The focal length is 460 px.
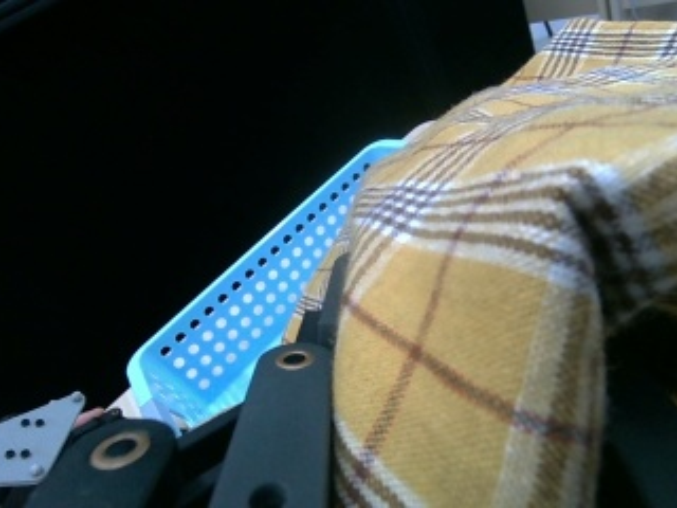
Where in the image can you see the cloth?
[523,295]

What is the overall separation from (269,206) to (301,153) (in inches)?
3.92

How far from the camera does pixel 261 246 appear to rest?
408mm

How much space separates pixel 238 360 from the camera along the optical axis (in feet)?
1.361

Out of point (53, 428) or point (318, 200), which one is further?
point (318, 200)

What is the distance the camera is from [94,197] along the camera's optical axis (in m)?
0.600

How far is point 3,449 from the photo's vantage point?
10.81 inches

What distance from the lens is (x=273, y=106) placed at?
2.309 ft

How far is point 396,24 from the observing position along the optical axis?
31.25 inches

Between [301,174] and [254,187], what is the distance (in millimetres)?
82

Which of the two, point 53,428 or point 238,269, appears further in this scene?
point 238,269

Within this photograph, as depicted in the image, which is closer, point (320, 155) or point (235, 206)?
point (235, 206)

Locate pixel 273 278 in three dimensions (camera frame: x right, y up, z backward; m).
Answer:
(-0.057, -0.022, -0.419)

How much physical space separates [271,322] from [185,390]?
0.293ft

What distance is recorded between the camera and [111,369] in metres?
0.660

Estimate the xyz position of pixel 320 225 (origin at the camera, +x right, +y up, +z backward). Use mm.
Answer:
(-16, 27, -434)

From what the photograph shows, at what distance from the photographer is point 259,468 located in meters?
0.058

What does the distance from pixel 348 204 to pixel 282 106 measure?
0.334m
